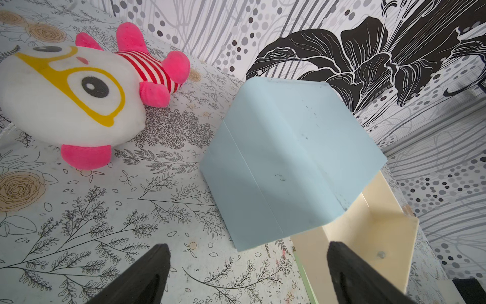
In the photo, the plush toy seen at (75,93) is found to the left of the gripper.
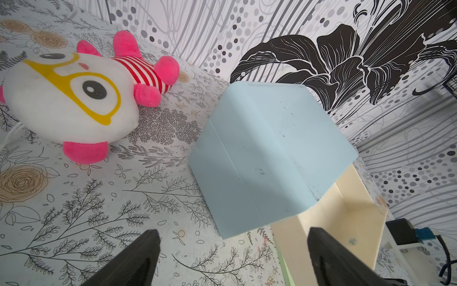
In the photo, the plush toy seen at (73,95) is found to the left of the gripper.
